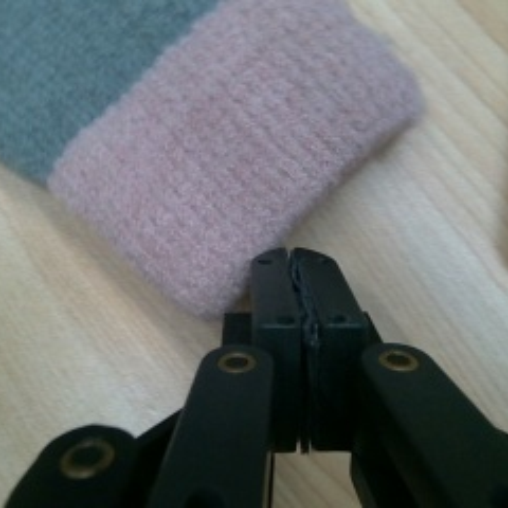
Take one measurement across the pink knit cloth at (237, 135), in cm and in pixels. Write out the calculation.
Physical size ~ 5.3 cm
Endpoints: (159, 58), (310, 207)
Size in pixels = sqrt((310 - 159)**2 + (207 - 58)**2) = 212 px
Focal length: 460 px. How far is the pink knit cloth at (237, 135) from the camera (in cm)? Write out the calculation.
Depth = focal length * physical size / size in pixels = 460 * 5.3 / 212 = 11.5 cm
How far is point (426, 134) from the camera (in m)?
0.12
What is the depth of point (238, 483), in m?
0.05
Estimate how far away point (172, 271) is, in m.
0.11
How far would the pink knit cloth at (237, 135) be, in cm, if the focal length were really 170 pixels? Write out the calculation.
Depth = focal length * physical size / size in pixels = 170 * 5.3 / 212 = 4.2 cm
